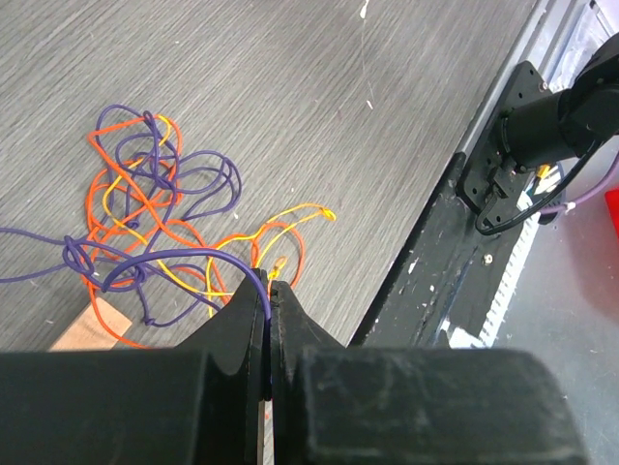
Looking through the camera, the spot at pixel (407,216) is about 37 centimeters away.
Subtracting the depth of the spot at pixel (217,268) from that of the spot at pixel (458,45) gives 16 centimeters.
Measured from the camera, the spot at pixel (206,345) is 8 centimeters away.
The spot at pixel (217,268) and the spot at pixel (185,329) sit about 4 centimeters from each other.
